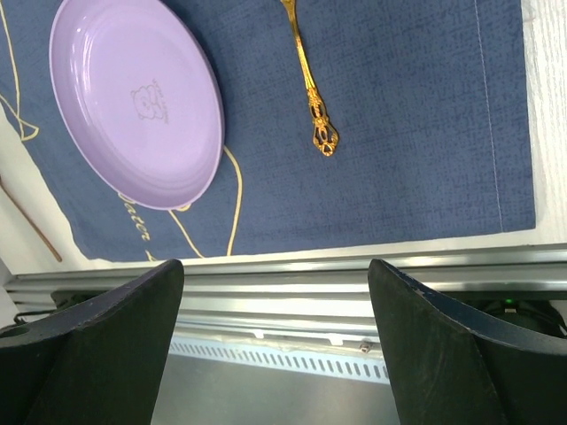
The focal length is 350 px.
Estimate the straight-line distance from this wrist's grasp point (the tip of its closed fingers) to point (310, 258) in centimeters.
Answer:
19.1

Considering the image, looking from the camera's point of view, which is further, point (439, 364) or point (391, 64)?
point (391, 64)

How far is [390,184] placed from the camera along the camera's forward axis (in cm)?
26.3

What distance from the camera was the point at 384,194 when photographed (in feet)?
0.88

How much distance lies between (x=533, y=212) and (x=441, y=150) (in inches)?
2.85

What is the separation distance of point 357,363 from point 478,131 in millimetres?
265

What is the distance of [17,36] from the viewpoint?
1.198 ft

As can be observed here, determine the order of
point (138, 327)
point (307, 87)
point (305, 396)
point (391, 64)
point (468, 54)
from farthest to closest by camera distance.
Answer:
point (305, 396) → point (307, 87) → point (391, 64) → point (468, 54) → point (138, 327)

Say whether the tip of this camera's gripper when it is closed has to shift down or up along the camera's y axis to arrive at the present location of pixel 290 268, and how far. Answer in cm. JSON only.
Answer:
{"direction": "down", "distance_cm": 3.4}

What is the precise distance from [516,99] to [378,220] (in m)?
0.12

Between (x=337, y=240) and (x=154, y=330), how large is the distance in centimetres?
21.4

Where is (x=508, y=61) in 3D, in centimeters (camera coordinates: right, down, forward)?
(13.0, -8.9, 19.8)

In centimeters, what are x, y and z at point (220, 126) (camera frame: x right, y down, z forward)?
(-5.0, -7.1, 27.6)

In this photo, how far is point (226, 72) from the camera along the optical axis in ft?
0.91

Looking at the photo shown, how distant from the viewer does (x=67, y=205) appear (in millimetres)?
473

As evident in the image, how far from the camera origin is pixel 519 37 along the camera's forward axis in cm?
19.1

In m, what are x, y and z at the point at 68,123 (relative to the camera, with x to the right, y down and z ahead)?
(-0.222, -0.095, 0.355)

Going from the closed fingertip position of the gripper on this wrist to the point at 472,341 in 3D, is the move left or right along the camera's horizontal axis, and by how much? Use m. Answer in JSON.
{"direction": "right", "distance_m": 0.042}

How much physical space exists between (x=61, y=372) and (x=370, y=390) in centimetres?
38.2

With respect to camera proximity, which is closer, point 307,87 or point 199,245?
point 307,87

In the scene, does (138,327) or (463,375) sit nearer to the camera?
(463,375)

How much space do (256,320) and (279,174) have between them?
7.87 inches

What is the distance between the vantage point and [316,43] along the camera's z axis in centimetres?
24.0

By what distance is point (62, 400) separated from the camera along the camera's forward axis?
0.218 feet

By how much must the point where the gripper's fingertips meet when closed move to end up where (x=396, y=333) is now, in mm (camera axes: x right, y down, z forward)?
(41, 19, -36)

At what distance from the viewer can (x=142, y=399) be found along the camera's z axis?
4.10 inches

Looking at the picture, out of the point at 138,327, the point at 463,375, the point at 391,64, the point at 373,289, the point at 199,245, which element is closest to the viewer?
the point at 463,375
